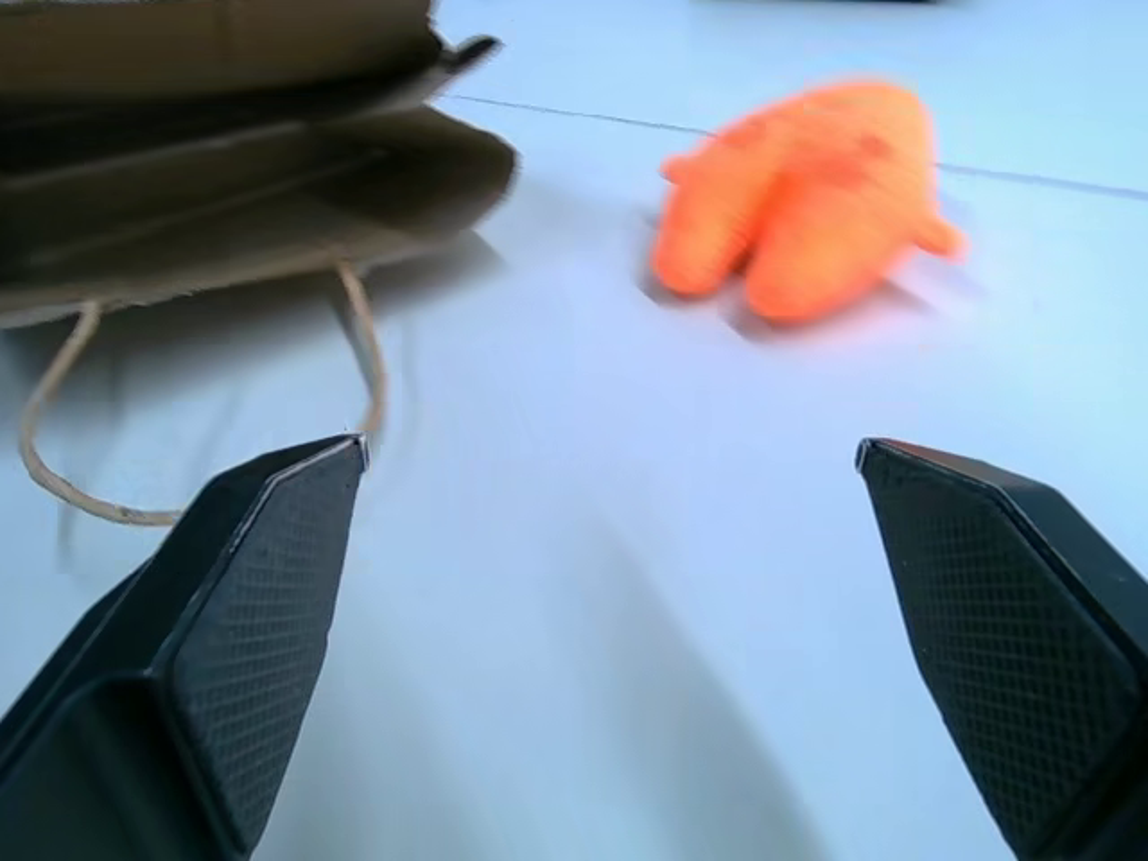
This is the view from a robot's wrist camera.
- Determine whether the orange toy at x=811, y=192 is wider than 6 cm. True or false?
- true
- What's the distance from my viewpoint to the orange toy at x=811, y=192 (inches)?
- 8.6 in
